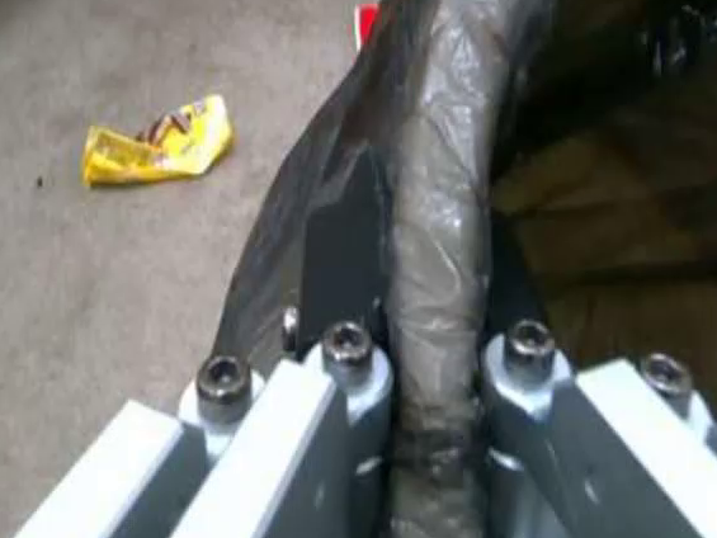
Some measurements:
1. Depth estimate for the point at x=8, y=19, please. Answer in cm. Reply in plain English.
The point at x=8, y=19 has a depth from the camera of 90.0 centimeters.
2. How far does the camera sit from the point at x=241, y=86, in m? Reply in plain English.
The point at x=241, y=86 lies at roughly 0.889 meters from the camera.
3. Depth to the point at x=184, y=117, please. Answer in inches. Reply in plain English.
The point at x=184, y=117 is at a depth of 30.9 inches.
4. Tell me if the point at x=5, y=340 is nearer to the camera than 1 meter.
yes
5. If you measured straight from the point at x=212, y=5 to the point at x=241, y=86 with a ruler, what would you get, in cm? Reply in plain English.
The direct distance between the point at x=212, y=5 and the point at x=241, y=86 works out to 18.7 centimeters.
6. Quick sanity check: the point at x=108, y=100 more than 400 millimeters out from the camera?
yes
